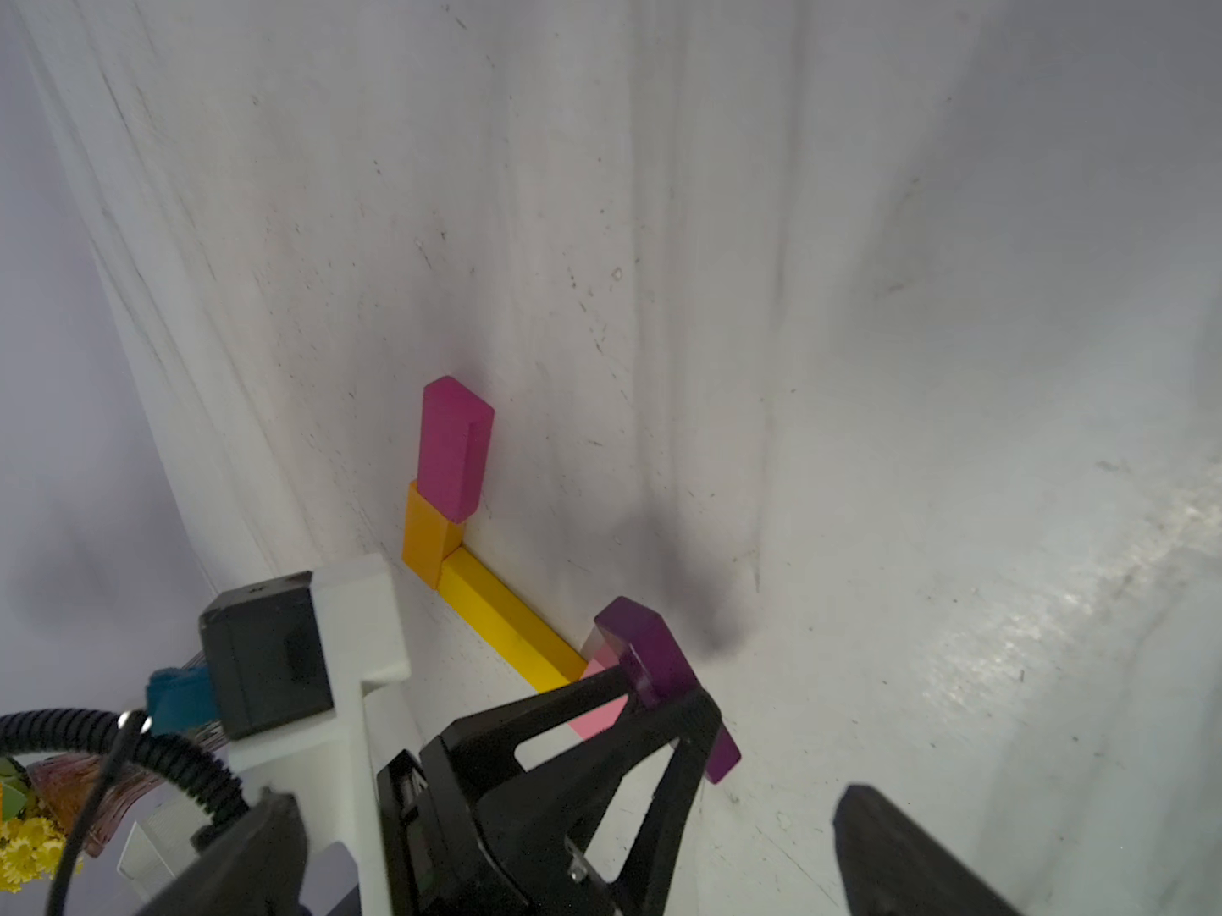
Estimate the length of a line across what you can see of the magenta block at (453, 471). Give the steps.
Physical size ≈ 6.3 cm
Edge pixels: (450, 521), (459, 382)
Size in pixels = √((459 - 450)² + (521 - 382)²) = 139 px
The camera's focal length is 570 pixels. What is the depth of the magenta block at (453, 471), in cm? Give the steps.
Depth = focal length × physical size / size in pixels = 570 × 6.3 / 139 = 25.8 cm
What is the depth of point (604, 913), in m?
0.158
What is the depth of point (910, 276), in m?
0.133
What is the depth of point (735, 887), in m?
0.297
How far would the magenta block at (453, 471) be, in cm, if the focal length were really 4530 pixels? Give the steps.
Depth = focal length × physical size / size in pixels = 4530 × 6.3 / 139 = 205.3 cm
